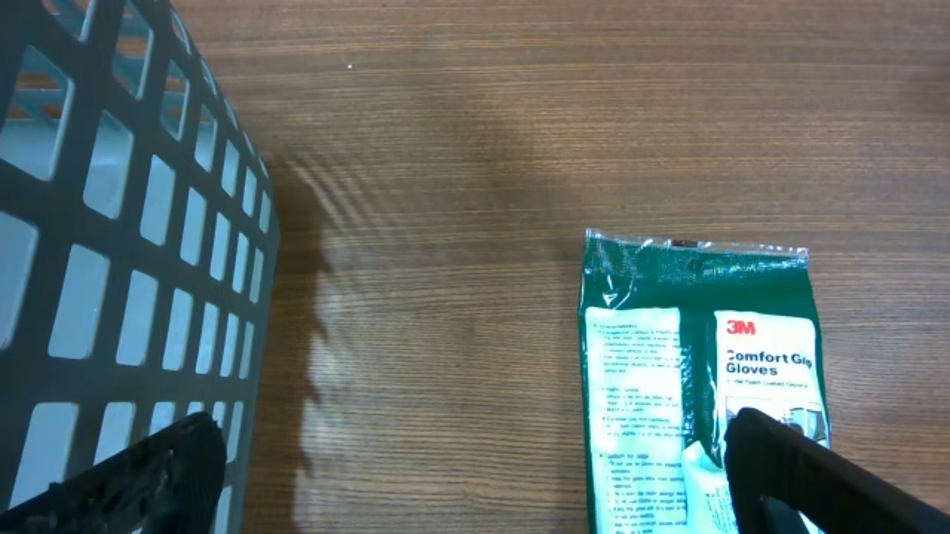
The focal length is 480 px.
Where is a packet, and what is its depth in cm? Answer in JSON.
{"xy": [698, 321], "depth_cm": 26.8}
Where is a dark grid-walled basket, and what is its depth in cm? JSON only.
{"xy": [140, 232], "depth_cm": 14.4}
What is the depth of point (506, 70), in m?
0.330
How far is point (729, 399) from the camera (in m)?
0.257
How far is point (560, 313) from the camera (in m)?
0.284
